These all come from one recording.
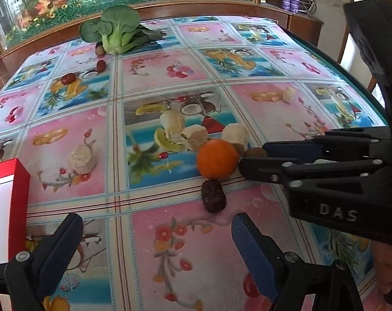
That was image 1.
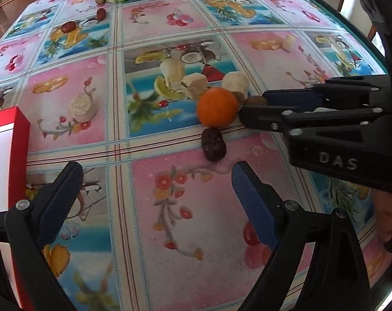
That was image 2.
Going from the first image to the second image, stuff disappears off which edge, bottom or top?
top
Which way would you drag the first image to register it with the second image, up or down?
up
